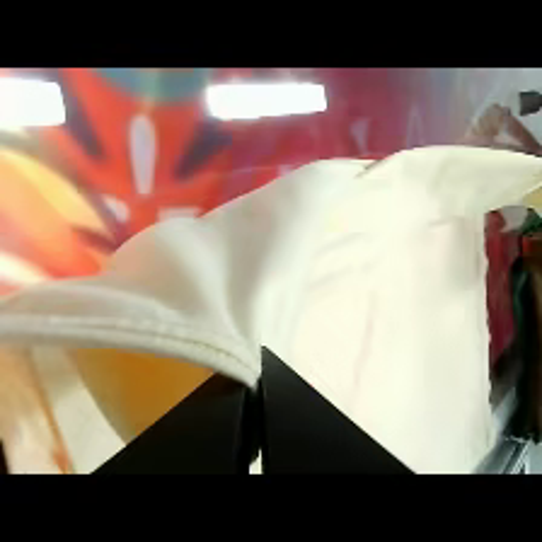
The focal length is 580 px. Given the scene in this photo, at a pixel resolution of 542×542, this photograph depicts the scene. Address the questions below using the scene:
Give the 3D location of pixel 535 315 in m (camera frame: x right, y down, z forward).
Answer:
(0.389, 0.049, 0.797)

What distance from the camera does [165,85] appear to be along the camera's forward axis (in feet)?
1.163

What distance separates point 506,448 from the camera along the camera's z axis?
2.724ft

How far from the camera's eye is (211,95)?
0.382 m

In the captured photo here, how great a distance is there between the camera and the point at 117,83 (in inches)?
12.95

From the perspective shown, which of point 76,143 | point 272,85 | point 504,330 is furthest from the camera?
point 504,330

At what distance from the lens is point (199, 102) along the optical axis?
37.5cm

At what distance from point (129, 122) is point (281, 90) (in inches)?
5.74

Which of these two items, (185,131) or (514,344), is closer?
(185,131)

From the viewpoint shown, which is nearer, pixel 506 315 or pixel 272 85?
pixel 272 85

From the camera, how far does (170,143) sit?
0.358 metres

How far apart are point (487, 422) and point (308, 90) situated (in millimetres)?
538

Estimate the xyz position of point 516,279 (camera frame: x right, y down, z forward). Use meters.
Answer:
(0.360, -0.001, 0.792)

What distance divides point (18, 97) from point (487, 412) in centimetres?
70.2

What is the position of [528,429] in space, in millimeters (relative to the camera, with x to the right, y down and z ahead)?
(413, 224, 869)

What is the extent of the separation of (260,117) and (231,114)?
1.18 inches

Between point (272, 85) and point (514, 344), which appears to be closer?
point (272, 85)

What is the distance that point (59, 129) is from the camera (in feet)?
0.996

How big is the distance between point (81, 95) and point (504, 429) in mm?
748

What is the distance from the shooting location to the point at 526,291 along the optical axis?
797mm

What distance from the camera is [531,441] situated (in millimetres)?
872

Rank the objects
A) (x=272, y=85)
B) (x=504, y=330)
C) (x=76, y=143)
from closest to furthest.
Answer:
1. (x=76, y=143)
2. (x=272, y=85)
3. (x=504, y=330)

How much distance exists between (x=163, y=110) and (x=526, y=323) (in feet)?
2.170
